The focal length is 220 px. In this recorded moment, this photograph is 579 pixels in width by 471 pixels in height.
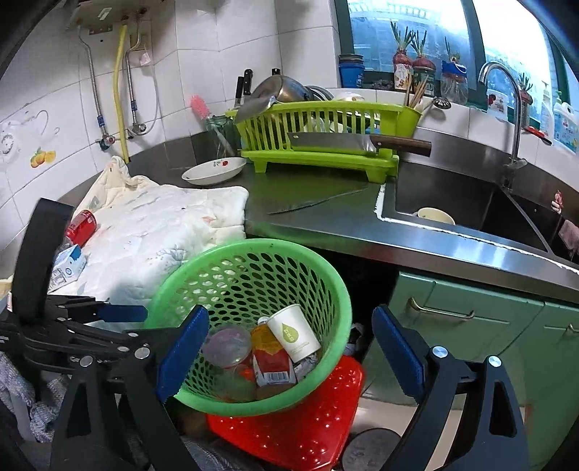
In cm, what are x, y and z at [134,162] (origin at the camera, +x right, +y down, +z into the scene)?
(-56.4, -30.8, 63.0)

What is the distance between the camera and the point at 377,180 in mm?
451

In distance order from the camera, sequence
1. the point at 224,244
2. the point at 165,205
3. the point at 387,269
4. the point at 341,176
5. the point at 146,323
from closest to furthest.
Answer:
1. the point at 146,323
2. the point at 387,269
3. the point at 224,244
4. the point at 165,205
5. the point at 341,176

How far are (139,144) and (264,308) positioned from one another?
747mm

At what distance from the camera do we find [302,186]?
0.462 m

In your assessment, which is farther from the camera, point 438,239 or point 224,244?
point 224,244

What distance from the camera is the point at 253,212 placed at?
38.8 centimetres

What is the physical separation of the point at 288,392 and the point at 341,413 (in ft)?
0.881

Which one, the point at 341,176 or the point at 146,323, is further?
the point at 341,176

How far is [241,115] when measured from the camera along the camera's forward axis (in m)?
0.438

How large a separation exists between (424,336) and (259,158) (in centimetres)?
55.2

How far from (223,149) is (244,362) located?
69.2 centimetres

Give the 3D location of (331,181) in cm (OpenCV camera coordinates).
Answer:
(9.5, -14.5, 47.7)

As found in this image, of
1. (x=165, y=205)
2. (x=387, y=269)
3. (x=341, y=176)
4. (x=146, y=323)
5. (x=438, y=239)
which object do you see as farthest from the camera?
(x=341, y=176)

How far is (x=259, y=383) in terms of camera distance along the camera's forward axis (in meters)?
0.275

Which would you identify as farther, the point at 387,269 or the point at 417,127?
the point at 417,127

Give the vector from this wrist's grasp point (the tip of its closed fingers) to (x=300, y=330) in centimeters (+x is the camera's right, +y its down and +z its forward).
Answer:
(1.7, 9.4, 20.0)

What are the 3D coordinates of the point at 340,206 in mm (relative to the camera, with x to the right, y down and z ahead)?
(91, -70, 379)

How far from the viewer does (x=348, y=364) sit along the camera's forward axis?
1.363 ft

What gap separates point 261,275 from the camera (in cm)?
39.1

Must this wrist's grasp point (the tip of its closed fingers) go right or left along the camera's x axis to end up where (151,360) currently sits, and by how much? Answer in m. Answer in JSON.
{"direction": "left", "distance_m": 0.052}

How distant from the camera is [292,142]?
18.06 inches

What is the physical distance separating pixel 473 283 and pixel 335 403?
330 millimetres

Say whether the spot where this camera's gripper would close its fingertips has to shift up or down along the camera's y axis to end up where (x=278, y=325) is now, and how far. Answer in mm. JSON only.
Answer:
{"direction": "down", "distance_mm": 87}

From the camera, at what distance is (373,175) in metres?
0.445

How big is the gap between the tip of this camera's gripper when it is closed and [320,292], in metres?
0.201

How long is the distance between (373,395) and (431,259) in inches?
24.76
